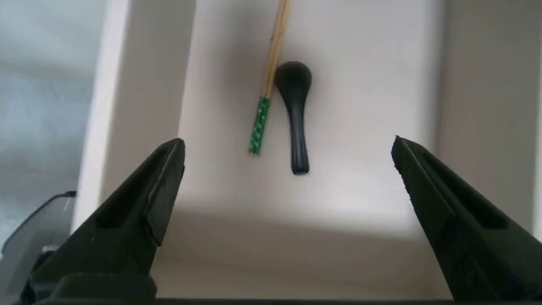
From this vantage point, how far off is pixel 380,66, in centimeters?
35.8 cm
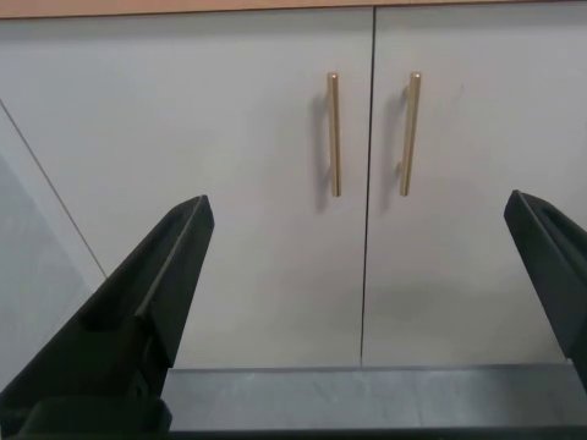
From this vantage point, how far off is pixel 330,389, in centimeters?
88.1 cm
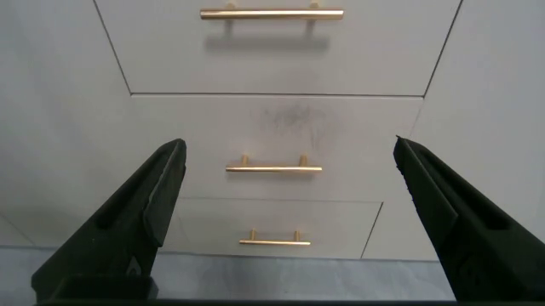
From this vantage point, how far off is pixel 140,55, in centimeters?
33.3 cm
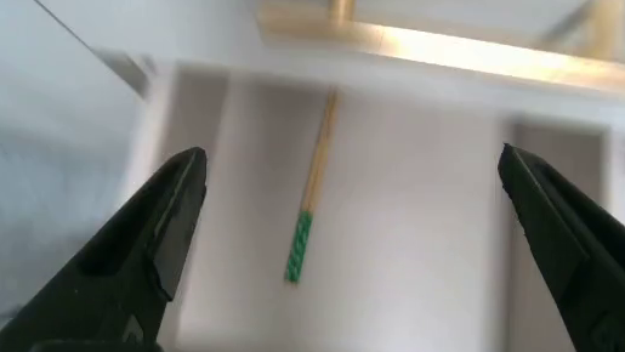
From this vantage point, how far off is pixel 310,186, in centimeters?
42.3 cm
